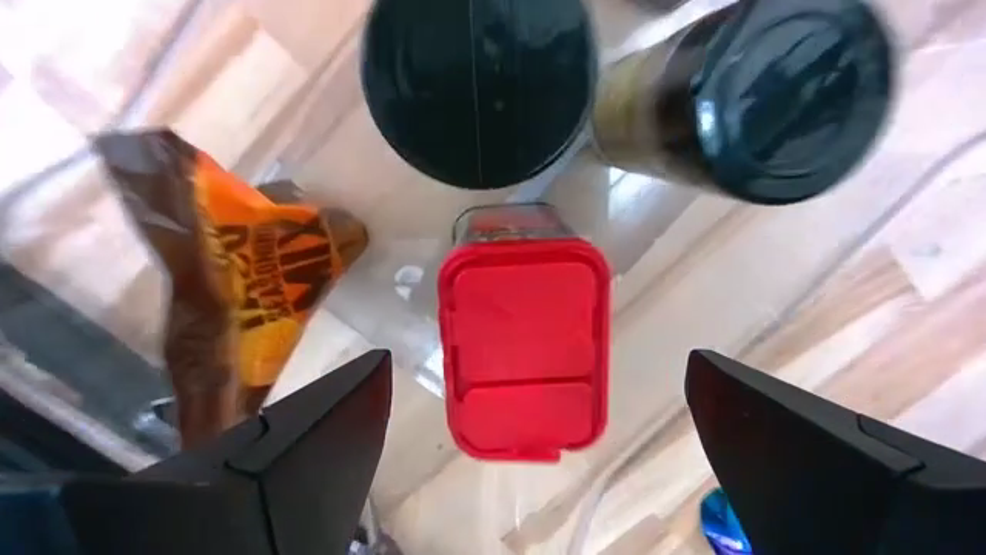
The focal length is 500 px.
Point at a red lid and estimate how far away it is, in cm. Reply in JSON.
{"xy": [521, 287], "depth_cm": 12.8}
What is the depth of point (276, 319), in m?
0.140
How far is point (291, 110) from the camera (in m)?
0.196
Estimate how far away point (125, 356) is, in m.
0.226
